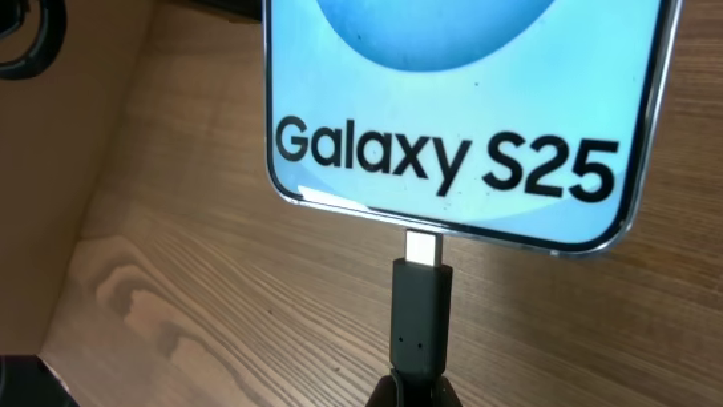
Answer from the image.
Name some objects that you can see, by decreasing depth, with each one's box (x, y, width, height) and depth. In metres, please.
1. black plastic part: [391, 259, 61, 129]; 0.090 m
2. smartphone: [264, 0, 416, 255]; 0.065 m

